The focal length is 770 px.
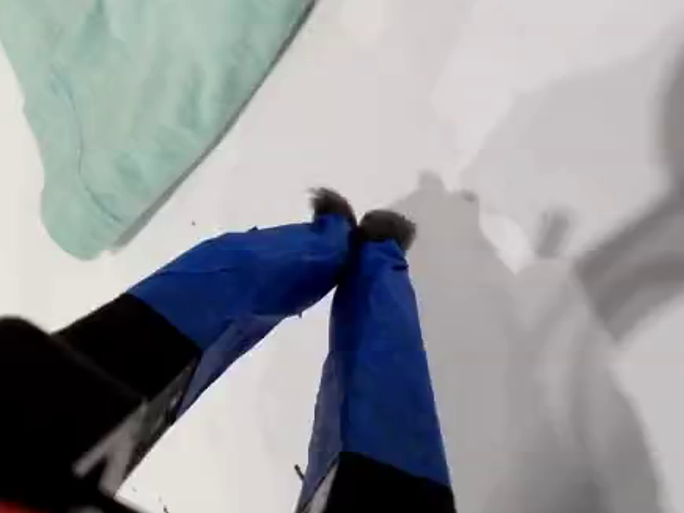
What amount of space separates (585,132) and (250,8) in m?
0.115

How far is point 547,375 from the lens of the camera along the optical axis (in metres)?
0.197

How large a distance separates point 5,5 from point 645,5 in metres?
0.266

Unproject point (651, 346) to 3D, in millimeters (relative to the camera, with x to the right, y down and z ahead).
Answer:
(73, 22, 182)

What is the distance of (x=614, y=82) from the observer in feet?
0.624

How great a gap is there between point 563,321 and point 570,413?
0.023 metres

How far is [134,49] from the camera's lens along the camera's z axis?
0.928ft

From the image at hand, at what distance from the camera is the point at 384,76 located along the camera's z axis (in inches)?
9.01

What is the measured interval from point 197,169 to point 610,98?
143mm

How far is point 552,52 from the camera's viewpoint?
7.86 inches

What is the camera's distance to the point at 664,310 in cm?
18.1

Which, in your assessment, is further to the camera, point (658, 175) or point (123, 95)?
point (123, 95)

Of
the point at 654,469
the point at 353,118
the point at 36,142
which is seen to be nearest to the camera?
the point at 654,469

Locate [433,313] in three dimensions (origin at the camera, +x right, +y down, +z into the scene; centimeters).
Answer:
(2.6, 1.6, 21.7)

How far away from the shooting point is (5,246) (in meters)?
0.341

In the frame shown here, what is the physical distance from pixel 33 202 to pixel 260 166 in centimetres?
12.6

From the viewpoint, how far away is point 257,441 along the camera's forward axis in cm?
25.3

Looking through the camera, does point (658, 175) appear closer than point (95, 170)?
Yes

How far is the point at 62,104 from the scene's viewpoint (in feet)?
1.007

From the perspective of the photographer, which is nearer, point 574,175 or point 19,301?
point 574,175

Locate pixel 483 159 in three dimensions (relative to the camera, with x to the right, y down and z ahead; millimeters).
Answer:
(38, -26, 209)

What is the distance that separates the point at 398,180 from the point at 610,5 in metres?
0.070

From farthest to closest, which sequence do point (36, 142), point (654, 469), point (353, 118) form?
point (36, 142) → point (353, 118) → point (654, 469)
